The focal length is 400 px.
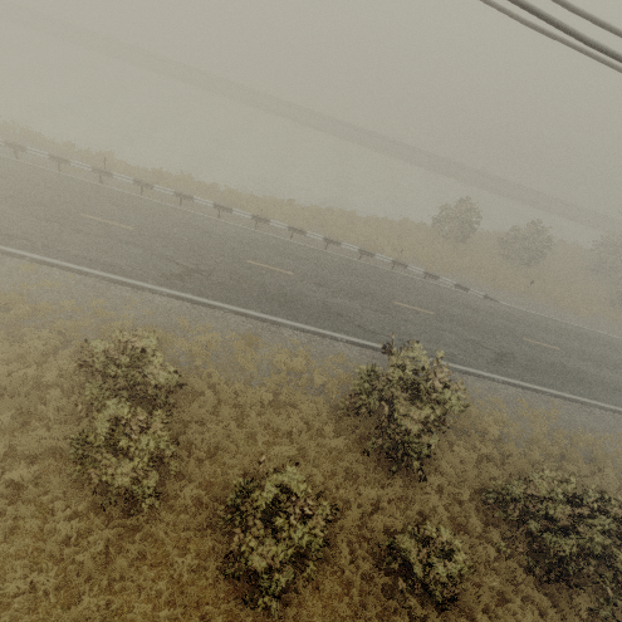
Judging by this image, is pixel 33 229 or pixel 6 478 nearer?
pixel 6 478

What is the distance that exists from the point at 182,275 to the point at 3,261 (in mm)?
6148

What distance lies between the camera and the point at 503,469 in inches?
549

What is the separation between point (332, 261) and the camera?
21.7 meters

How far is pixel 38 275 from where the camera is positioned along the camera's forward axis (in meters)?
14.8

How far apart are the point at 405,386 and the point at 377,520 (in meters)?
3.87

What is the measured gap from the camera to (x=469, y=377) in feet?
56.9

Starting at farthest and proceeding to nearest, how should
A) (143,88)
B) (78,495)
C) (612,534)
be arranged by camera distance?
(143,88) > (612,534) > (78,495)

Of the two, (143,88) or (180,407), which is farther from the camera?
(143,88)

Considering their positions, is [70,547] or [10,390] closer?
[70,547]

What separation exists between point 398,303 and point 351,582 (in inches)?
522

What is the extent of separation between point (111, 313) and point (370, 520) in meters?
10.8

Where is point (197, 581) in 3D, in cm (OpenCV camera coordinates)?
(-255, 610, 861)

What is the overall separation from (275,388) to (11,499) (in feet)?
24.5

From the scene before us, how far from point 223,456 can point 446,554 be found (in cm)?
636

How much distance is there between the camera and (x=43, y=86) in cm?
3253

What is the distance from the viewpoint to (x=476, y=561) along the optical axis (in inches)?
425

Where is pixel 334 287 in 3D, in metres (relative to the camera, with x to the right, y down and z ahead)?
(1.16, -1.09, 19.59)

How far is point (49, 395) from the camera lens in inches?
445

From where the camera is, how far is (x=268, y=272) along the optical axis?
18929 millimetres

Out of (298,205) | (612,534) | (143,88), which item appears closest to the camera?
(612,534)
